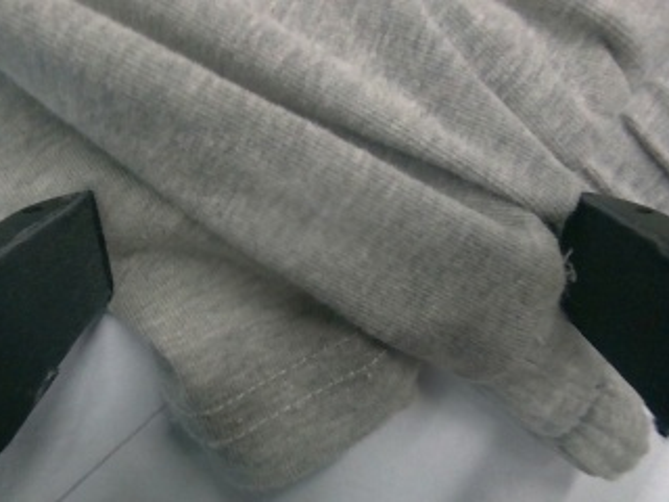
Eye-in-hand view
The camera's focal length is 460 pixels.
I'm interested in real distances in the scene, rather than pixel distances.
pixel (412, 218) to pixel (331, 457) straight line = 5 cm.
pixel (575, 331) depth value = 9 cm.
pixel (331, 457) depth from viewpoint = 9 cm.
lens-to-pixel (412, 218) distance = 7 cm.
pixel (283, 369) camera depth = 8 cm.
